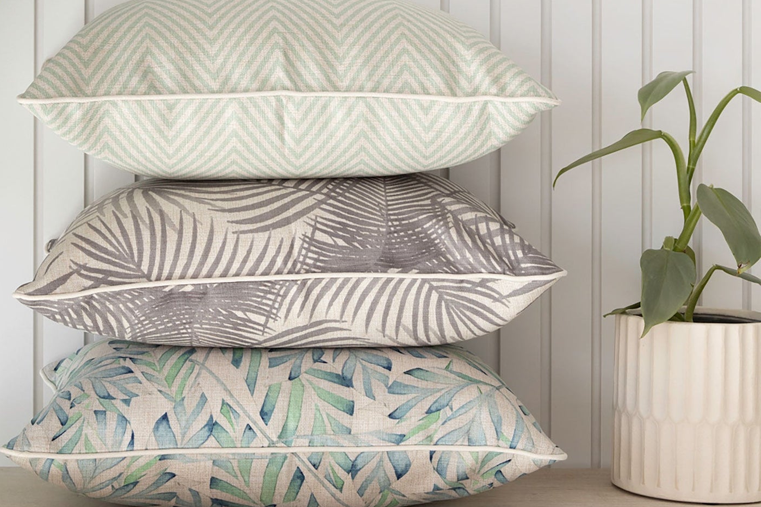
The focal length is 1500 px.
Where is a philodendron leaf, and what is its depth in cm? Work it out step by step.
Position in the image: (614, 148)
Opposite edges: (551, 183), (661, 131)
Apparent size = √((661 - 551)² + (183 - 131)²) = 122 px
Real size ≈ 9.9 cm
Distance from the camera = focal length · real size / apparent size = 1500 · 9.9 / 122 = 121.7 cm
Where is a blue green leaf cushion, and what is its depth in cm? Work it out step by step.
Position in the image: (277, 425)
Opposite edges: (28, 425), (540, 429)
Apparent size = √((540 - 28)² + (429 - 425)²) = 512 px
Real size ≈ 38.6 cm
Distance from the camera = focal length · real size / apparent size = 1500 · 38.6 / 512 = 113.1 cm
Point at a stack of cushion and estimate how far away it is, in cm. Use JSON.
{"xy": [284, 259], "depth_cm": 116.5}
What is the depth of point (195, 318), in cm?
116.8
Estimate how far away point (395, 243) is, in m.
1.174
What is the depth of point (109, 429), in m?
1.121
